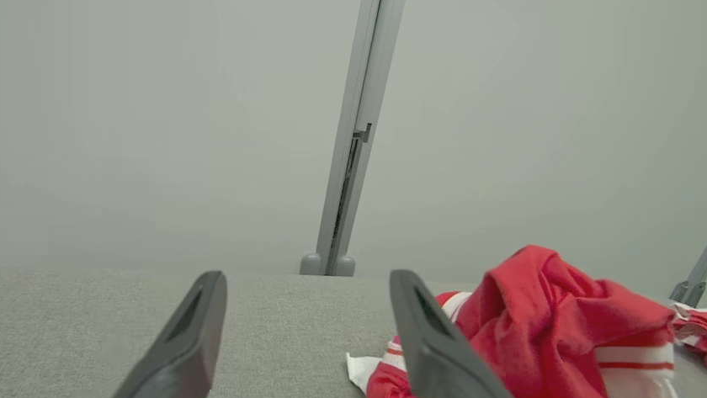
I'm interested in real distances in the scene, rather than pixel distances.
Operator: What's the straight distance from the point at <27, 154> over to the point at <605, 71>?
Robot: 101.3 cm
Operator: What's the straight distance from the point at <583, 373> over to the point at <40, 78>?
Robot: 73.2 cm
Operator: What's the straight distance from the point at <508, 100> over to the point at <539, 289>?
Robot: 64.8 cm
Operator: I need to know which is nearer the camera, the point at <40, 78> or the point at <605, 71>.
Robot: The point at <40, 78>
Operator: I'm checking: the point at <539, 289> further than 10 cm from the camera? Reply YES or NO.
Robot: YES
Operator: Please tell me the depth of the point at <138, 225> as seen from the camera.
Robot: 67.9 cm
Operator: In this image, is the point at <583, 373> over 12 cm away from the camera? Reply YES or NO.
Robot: YES
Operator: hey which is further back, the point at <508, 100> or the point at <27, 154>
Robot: The point at <508, 100>
